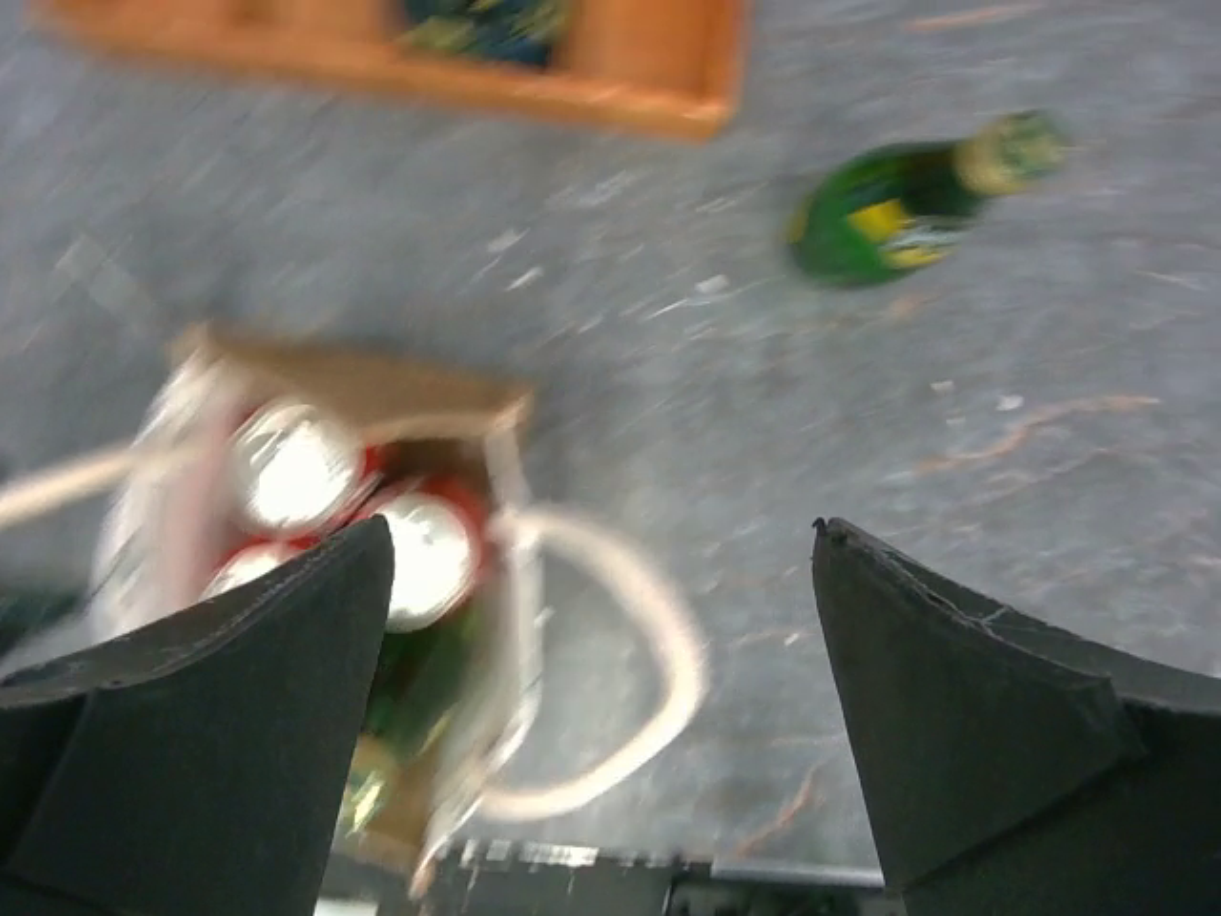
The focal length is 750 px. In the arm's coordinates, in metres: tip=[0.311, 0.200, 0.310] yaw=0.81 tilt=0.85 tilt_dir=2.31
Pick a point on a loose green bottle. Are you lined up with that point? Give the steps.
Loose green bottle: at (897, 201)
Where the gripper would land, going straight down: (562, 467)
Gap right in the picture: about 0.143 m
Gap up in the picture: about 0.124 m
Picture right, in the arm's axes = (cos(yaw), sin(yaw)) = (cos(0.81), sin(0.81)) = (0.689, 0.724)
Picture up, in the arm's axes = (-sin(yaw), cos(yaw)) = (-0.724, 0.689)
Move = gap right * picture right + gap up * picture up = 0.143 * (0.689, 0.724) + 0.124 * (-0.724, 0.689) = (0.009, 0.189) m
Goal = tip + move = (0.311, 0.200) + (0.009, 0.189) = (0.320, 0.389) m
Distance to move = sqrt(0.009^2 + 0.189^2) = 0.189 m
Lined up (within 0.02 m)? 0.189 >= 0.02, so no
